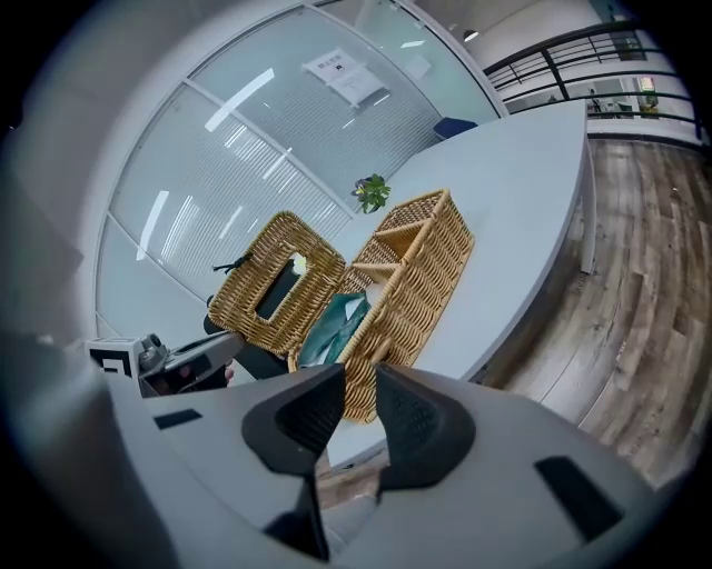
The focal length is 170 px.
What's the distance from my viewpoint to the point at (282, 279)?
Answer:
Roughly 92.4 cm
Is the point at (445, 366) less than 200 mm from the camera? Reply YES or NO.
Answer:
YES
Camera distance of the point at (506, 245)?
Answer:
Roughly 16.8 cm
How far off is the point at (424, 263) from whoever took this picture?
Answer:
Roughly 17.6 cm
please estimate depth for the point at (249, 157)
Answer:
Roughly 74.3 cm
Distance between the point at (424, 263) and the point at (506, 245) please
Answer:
Roughly 11.5 cm
